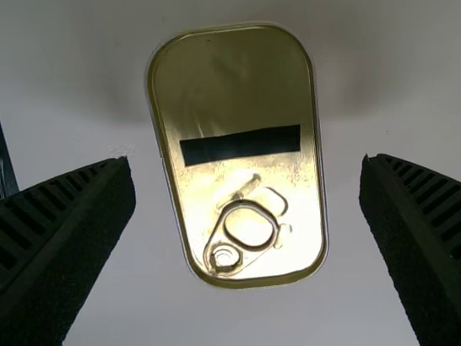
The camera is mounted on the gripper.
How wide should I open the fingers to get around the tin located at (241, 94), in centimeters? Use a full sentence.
The breadth of the tin located at (241, 94) is about 5.8 centimeters.
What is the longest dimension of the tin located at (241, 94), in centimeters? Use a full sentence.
The actual length of the tin located at (241, 94) is close to 10.0 centimeters.
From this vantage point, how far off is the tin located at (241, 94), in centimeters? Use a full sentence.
The tin located at (241, 94) sits 11.4 centimeters from the camera.
